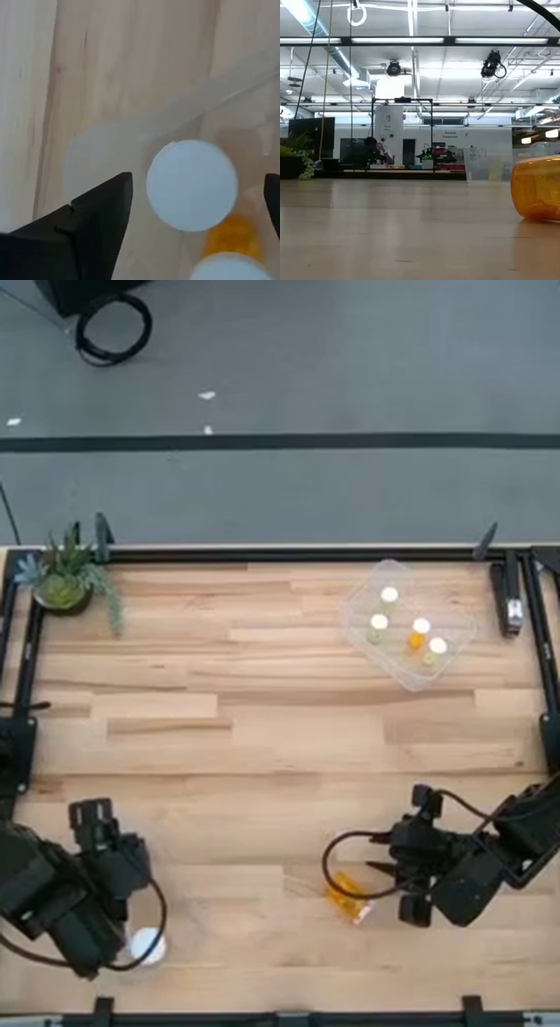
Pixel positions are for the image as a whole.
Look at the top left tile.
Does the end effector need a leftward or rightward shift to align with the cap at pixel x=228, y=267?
right
